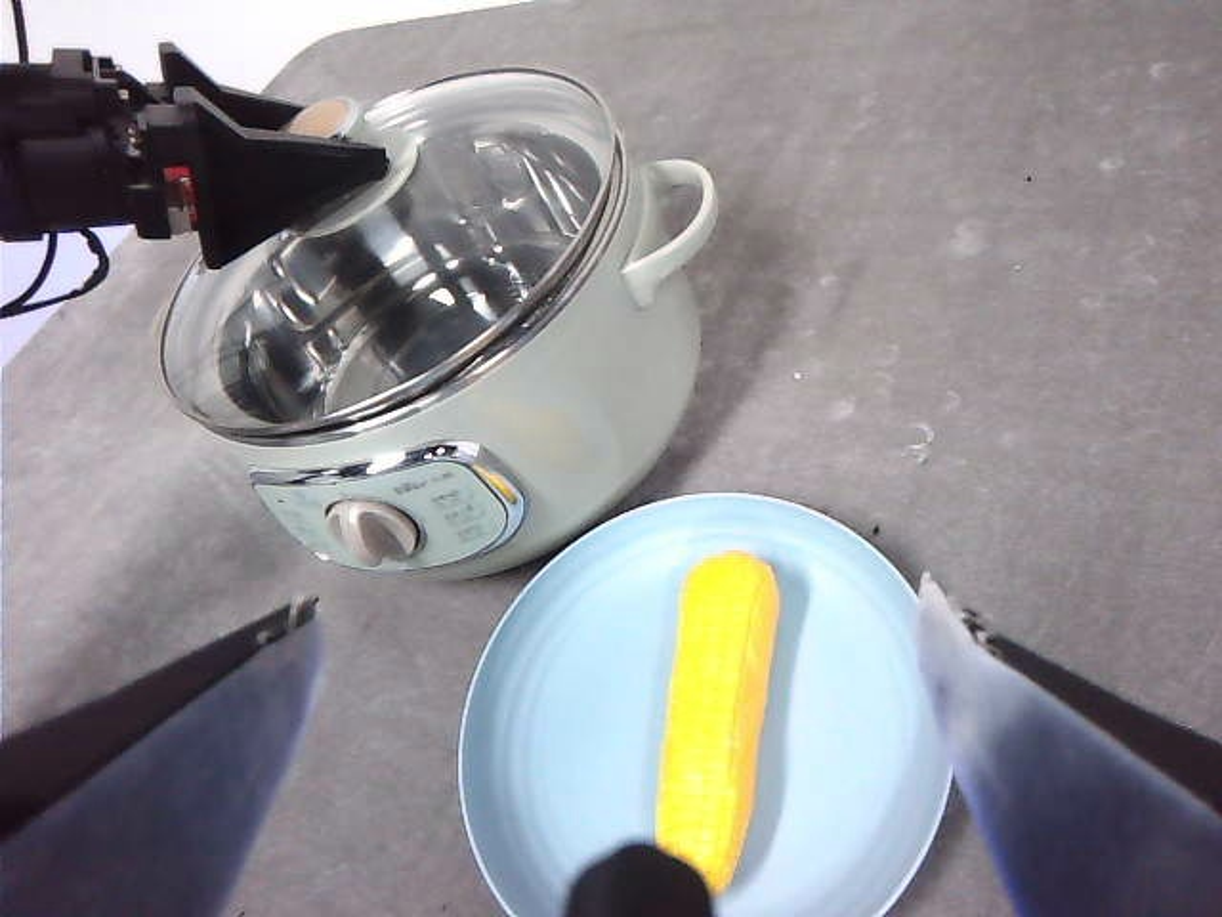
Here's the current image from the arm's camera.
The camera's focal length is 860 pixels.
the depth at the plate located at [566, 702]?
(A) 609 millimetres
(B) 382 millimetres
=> B
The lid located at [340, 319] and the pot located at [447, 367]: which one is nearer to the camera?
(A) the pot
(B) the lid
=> A
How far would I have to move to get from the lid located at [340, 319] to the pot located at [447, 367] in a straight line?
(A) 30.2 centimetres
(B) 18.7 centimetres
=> B
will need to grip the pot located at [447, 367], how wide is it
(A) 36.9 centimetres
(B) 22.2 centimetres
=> B
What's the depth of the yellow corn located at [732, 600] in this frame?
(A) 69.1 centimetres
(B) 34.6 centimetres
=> B
